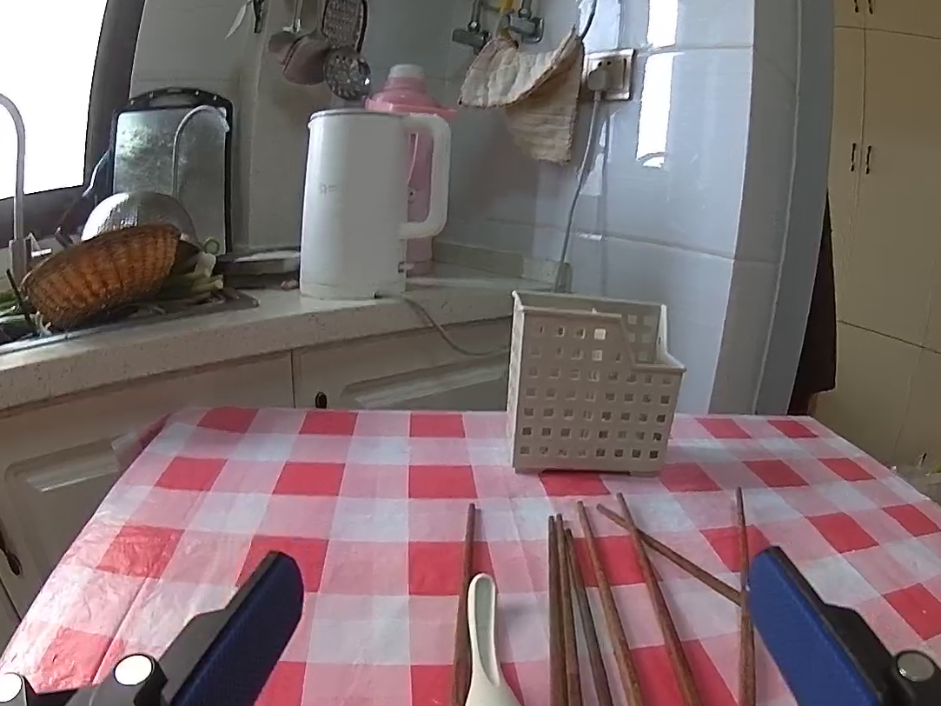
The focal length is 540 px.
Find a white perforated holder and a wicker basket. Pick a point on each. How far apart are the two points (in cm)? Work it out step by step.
White perforated holder: pixel (589, 395), depth ≈ 45.1 cm
Wicker basket: pixel (102, 273), depth ≈ 43.0 cm
Gap across the image ≈ 52.2 cm
Depth gap = 45.1 - 43.0 = 2.1 cm
Total distance = √(gap across the image² + depth gap²) = √(52.2² + 2.1²) = 52.2 cm
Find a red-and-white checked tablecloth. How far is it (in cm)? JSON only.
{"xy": [354, 495], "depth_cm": 40.9}
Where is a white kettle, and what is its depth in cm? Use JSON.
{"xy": [354, 208], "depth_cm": 61.9}
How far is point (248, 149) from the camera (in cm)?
82.4
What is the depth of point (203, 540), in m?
0.321
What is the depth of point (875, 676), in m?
0.063
